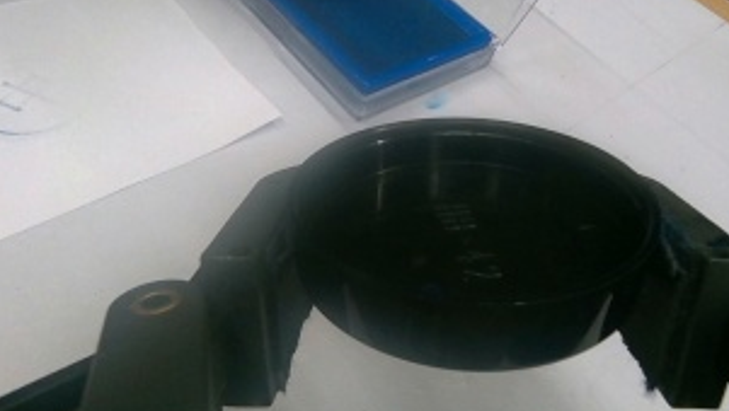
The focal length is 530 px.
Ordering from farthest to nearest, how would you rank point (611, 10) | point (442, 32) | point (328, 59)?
point (611, 10) → point (442, 32) → point (328, 59)

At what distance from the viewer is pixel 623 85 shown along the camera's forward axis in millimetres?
278

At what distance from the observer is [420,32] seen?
24.1 cm

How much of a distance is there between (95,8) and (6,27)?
0.03 m

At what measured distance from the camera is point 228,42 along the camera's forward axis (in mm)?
233

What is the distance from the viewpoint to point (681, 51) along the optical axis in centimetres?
31.4

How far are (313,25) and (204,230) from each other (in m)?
0.10

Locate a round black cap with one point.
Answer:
[468,233]

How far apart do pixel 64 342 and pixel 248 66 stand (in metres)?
0.13

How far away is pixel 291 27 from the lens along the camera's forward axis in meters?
0.23

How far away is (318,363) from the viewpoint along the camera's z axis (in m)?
0.16

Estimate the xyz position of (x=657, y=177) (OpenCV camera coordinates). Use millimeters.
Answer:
(140, -13, 239)

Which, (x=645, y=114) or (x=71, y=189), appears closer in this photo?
(x=71, y=189)

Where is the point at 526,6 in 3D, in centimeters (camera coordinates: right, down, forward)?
(7.8, -9.5, 24.2)

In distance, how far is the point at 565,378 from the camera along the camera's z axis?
0.556 feet

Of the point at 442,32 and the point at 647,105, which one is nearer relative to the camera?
the point at 442,32

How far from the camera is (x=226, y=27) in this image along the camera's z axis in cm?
23.8

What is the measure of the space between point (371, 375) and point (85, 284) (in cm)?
8.7
